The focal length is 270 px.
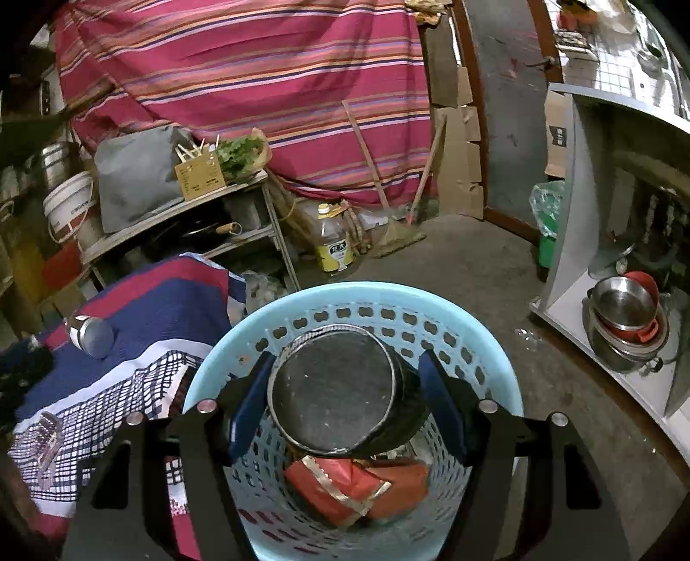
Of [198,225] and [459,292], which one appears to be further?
[459,292]

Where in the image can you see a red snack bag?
(345, 488)

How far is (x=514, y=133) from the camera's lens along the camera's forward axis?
3.219 ft

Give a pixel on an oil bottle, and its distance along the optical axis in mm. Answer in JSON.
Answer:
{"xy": [332, 242], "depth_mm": 1134}

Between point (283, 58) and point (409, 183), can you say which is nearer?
point (283, 58)

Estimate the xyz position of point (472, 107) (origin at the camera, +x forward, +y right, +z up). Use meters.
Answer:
(1.112, 0.698, 0.977)

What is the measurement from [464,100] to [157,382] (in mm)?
1693

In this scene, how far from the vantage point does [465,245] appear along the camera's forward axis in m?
1.27

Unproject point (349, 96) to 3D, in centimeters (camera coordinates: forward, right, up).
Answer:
(110.6, 1.4, 94.8)

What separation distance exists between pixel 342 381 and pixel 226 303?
369 mm

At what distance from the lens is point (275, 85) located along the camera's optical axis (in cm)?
92.5

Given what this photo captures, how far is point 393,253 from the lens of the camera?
1.32 metres

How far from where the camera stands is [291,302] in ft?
0.85

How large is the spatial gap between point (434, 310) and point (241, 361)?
18.5cm

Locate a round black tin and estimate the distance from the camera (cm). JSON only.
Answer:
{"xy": [337, 393], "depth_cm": 9.5}

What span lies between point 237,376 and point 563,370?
0.86m

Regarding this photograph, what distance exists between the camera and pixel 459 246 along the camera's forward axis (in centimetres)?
127.4

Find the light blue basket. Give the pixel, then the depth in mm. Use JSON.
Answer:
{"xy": [496, 371], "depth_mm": 161}

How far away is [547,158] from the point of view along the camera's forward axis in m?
0.88

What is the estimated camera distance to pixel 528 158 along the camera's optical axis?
0.98m

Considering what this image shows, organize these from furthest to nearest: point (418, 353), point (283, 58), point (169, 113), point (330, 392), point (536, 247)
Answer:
point (536, 247) > point (283, 58) > point (169, 113) > point (418, 353) > point (330, 392)
